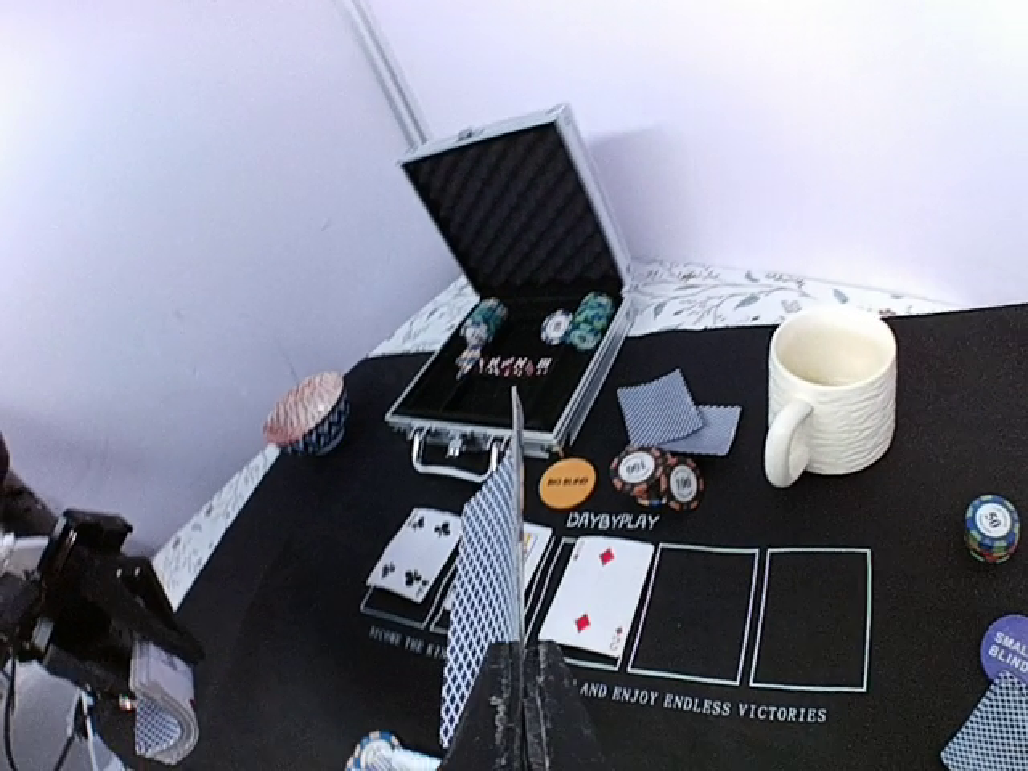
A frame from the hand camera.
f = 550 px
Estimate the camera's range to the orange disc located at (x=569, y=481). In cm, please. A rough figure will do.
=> Estimated at 44 cm.
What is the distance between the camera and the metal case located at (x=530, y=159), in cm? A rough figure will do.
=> That's 50 cm.
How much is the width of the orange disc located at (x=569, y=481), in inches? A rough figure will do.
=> About 2 in.
